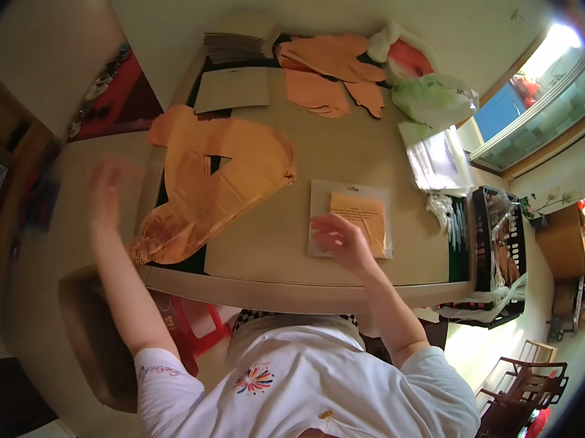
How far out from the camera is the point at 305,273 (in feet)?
1.49

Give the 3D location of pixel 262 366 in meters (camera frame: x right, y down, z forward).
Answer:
(-0.042, 0.225, 0.288)

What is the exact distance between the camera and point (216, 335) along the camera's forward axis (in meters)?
0.88

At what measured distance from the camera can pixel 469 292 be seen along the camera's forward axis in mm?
499

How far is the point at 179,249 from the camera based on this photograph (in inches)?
16.38

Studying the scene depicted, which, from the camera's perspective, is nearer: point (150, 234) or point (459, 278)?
point (150, 234)

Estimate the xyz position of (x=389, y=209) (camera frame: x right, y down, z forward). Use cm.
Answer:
(22.6, -2.2, 49.1)

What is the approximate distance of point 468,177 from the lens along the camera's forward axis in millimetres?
527

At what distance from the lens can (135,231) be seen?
0.41 meters

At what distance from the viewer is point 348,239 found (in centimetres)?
35.1

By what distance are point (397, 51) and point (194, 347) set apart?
132.8 cm

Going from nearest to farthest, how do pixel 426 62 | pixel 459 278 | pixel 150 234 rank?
pixel 150 234 < pixel 459 278 < pixel 426 62

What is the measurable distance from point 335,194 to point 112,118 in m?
1.85

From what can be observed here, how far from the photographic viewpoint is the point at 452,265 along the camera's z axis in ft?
1.62

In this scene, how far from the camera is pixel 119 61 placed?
4.294 ft

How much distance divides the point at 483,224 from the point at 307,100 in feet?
2.14

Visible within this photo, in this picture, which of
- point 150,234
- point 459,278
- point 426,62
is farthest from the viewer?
point 426,62

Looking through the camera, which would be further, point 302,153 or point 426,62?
point 426,62

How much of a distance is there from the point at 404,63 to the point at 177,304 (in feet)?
3.96

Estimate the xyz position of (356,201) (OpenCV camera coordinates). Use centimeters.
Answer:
(14.2, -3.9, 48.3)

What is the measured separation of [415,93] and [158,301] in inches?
38.82

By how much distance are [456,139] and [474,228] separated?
29.9cm
